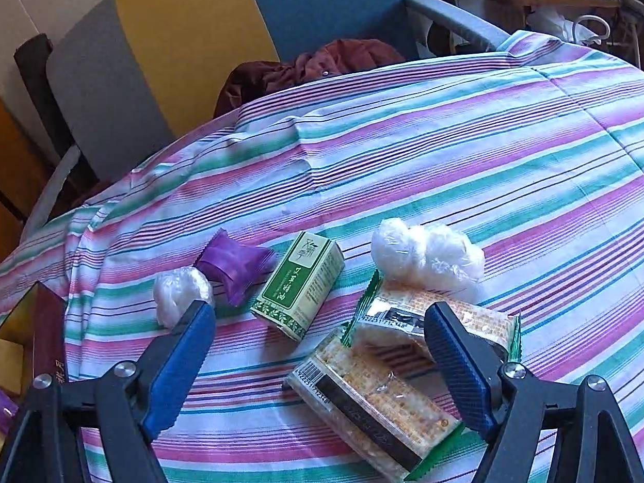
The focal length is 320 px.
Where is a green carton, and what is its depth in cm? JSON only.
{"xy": [300, 285], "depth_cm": 20.3}
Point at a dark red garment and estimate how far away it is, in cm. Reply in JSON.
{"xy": [316, 63], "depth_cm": 47.5}
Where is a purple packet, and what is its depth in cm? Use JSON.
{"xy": [233, 262], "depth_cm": 23.6}
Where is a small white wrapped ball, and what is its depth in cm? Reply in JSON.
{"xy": [179, 288], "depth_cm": 22.1}
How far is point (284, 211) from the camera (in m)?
0.29
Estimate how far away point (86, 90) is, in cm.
74.0
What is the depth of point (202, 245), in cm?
29.5
